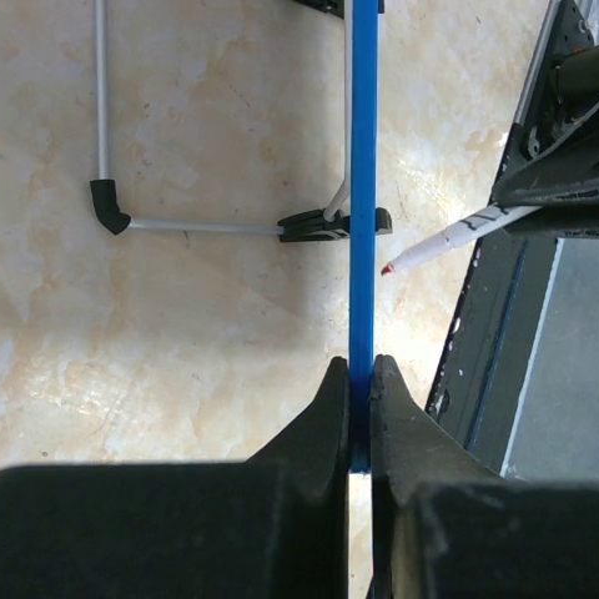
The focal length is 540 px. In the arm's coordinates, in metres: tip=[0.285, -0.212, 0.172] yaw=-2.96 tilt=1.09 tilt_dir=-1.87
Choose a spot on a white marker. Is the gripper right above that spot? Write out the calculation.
White marker: pixel (486, 221)
Spot straight below the gripper: (151, 346)
Gap right in the image ≈ 0.087 m
Gap up in the image ≈ 0.054 m
Image right, in the arm's axes = (cos(yaw), sin(yaw)) = (cos(-2.96), sin(-2.96)) = (-0.984, -0.181)
Image up, in the arm's axes = (-sin(yaw), cos(yaw)) = (0.181, -0.984)
Move = gap right × image right + gap up × image up = 0.087 × (-0.984, -0.181) + 0.054 × (0.181, -0.984) = (-0.076, -0.069) m
Target = tip + move = (0.285, -0.212) + (-0.076, -0.069) = (0.209, -0.281) m
Distance to move = √((-0.076)² + (-0.069)²) = 0.103 m
Lined up (within 0.02 m)? 0.103 ≥ 0.02, so no
